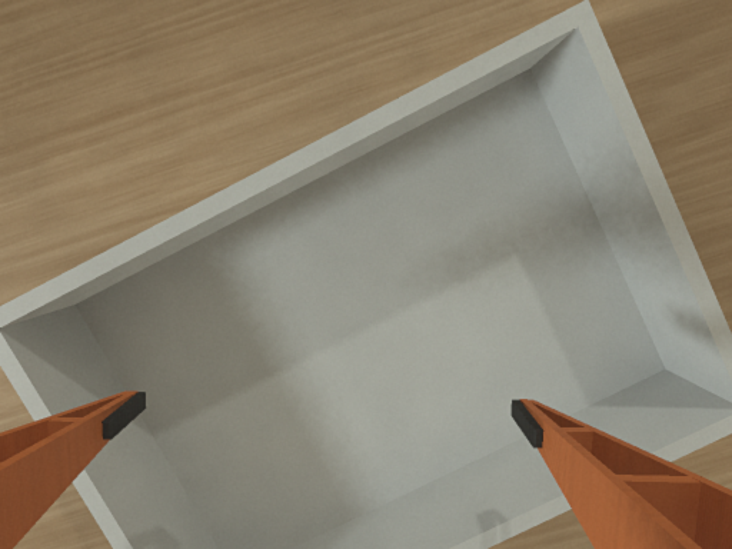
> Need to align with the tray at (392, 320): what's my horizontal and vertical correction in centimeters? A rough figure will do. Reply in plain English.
Needs 2 centimetres right and 1 centimetre up to point at the tray.
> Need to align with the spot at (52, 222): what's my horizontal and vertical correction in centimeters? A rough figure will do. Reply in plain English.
Needs 12 centimetres left and 5 centimetres up to point at the spot at (52, 222).
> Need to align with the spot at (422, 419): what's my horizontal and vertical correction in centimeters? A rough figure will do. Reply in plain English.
Needs 4 centimetres right and 3 centimetres down to point at the spot at (422, 419).
